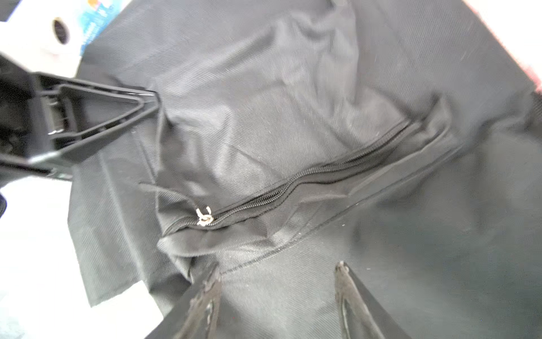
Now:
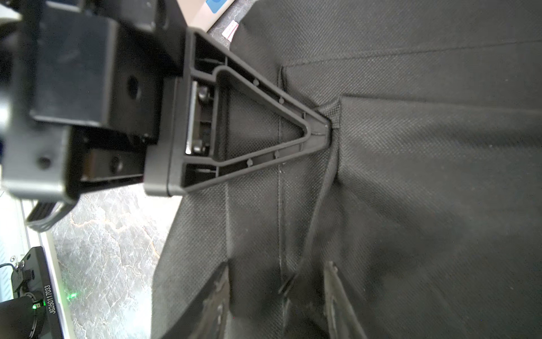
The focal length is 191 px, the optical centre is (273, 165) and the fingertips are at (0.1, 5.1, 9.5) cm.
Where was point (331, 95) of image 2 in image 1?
[149, 78]
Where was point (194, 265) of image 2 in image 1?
[90, 204]
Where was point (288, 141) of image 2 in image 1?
[128, 111]
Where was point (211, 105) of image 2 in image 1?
[64, 108]
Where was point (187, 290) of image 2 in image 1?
[90, 221]
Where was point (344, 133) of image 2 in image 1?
[162, 94]
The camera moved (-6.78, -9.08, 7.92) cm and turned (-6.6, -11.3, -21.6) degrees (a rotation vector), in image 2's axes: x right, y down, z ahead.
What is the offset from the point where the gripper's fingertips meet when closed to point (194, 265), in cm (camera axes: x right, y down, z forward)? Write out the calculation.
Match in image 1: (90, 204)
Lens distortion: small
With the camera's turn undone = (90, 204) rotated by (6.6, 11.3, 21.6) degrees = (153, 125)
Parallax in y = 125 - 265 = -140 px
Pixels from centre = 125 - 165 = -40 px
Depth = (focal length * move down - pixels from centre * move ahead) / parallax = (191 * (-9.08) - (-40) * 7.92) / (-140) = (-1734.28 - (-316.8)) / (-140) = -1417.48 / (-140) = 10.1 cm
Right of the camera ~ -4.2 cm
Down from the camera ~ 4.9 cm
From the fingertips = (right, down, depth) - fingertips = (-4.2, 4.9, 10.1) - (0.1, 5.1, 9.5) = (-4.3, -0.2, 0.6) cm
Between the fingers? maybe
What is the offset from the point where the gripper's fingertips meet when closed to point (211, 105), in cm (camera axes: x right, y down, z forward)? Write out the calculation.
Match in image 1: (64, 108)
Lens distortion: small
With the camera's turn undone = (64, 108) rotated by (6.6, 11.3, 21.6) degrees = (157, 35)
Parallax in y = 35 - 105 = -70 px
Pixels from centre = 35 - 165 = -130 px
Depth = (focal length * move down - pixels from centre * move ahead) / parallax = (191 * (-9.08) - (-130) * 7.92) / (-70) = (-1734.28 - (-1029.6)) / (-70) = -704.68 / (-70) = 10.1 cm
Right of the camera ~ -3.3 cm
Down from the camera ~ -2.9 cm
From the fingertips = (right, down, depth) - fingertips = (-3.3, -2.9, 10.1) - (0.1, 5.1, 9.5) = (-3.4, -8.0, 0.6) cm
Between the fingers? no
